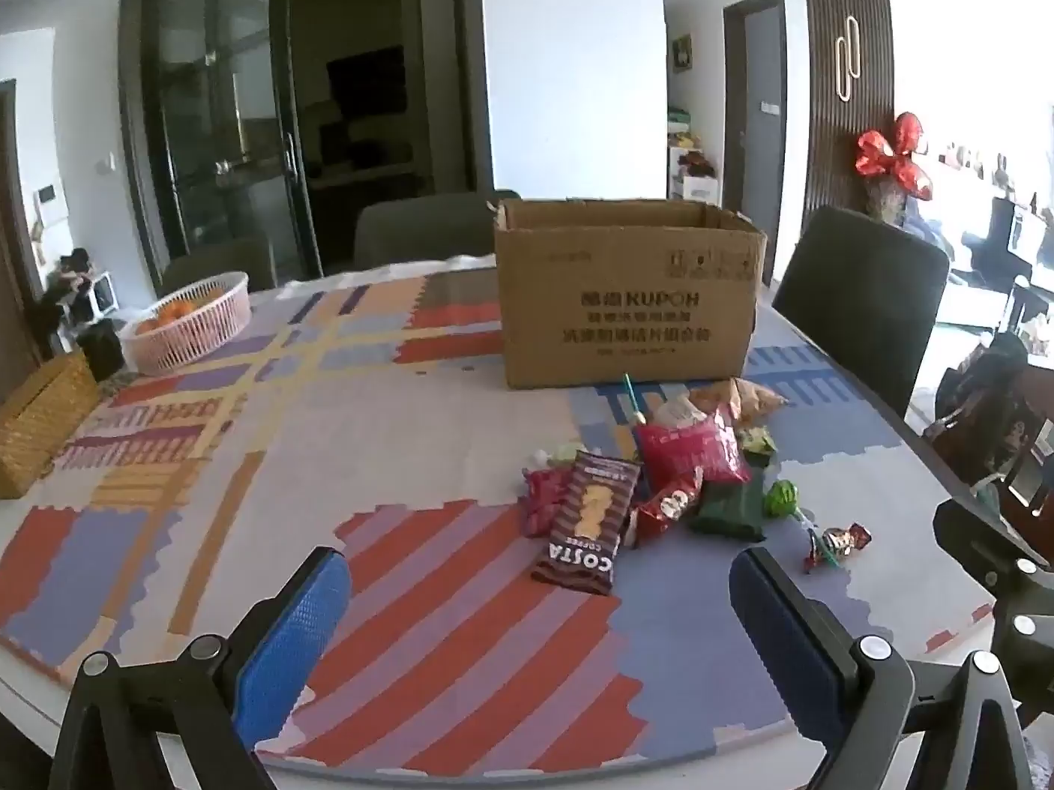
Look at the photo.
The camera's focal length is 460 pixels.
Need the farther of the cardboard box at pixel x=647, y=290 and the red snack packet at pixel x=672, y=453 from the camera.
The cardboard box
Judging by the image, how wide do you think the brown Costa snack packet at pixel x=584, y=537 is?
39 mm
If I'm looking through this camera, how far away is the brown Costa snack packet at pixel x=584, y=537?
265 mm
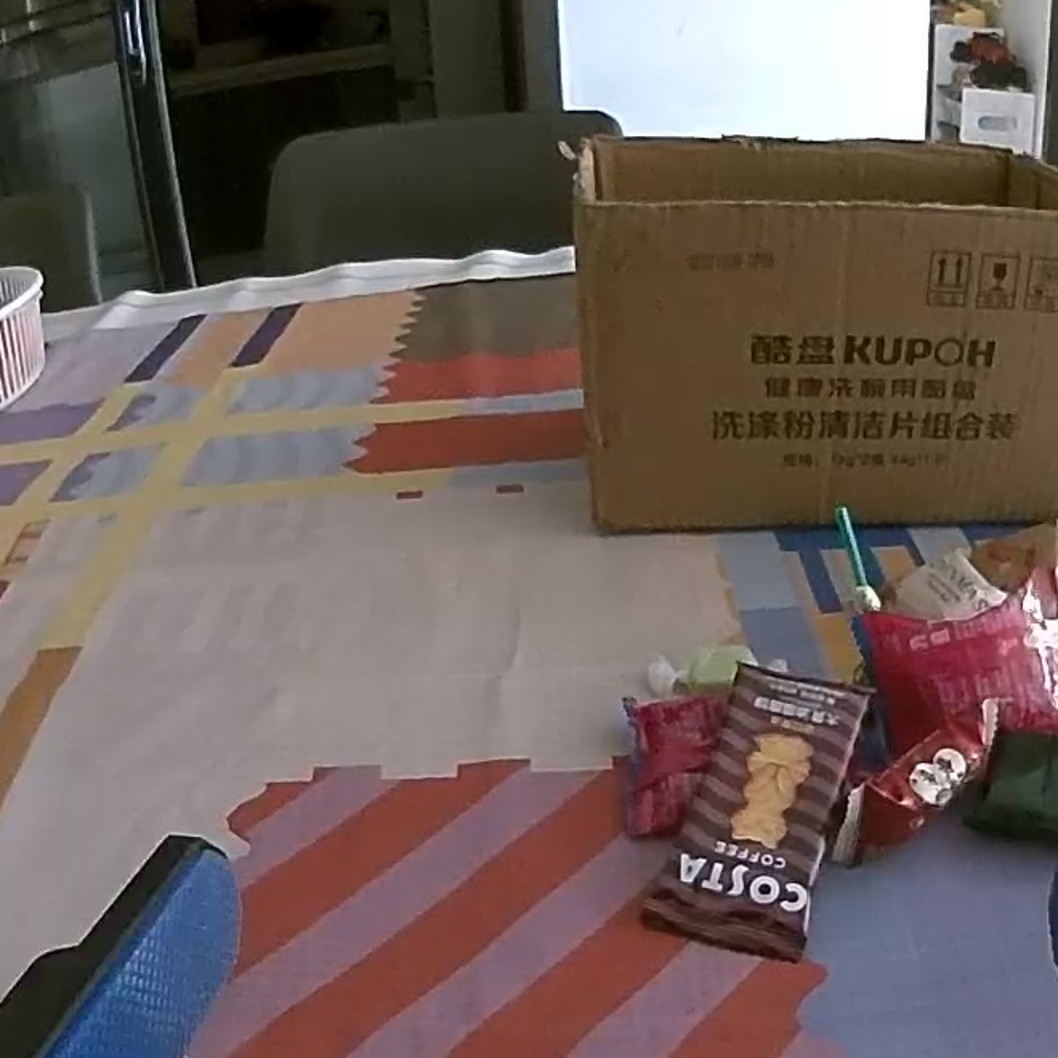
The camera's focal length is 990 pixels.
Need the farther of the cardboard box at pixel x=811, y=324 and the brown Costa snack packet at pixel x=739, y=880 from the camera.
The cardboard box
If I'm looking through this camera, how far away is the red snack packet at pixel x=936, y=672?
298 mm
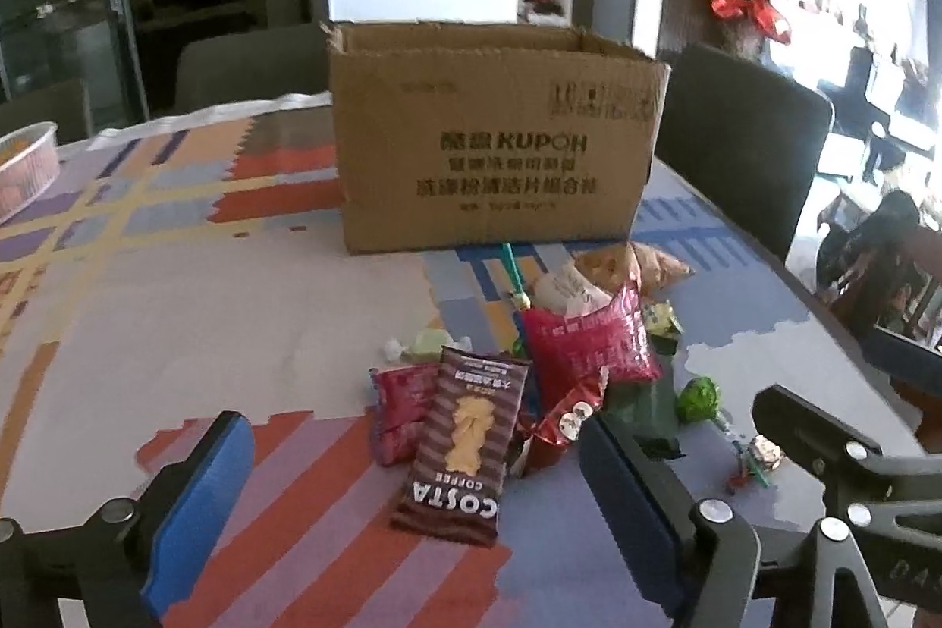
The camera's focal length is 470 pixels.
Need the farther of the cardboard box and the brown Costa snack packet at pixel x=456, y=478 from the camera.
The cardboard box
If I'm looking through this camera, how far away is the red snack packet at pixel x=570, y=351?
219 mm
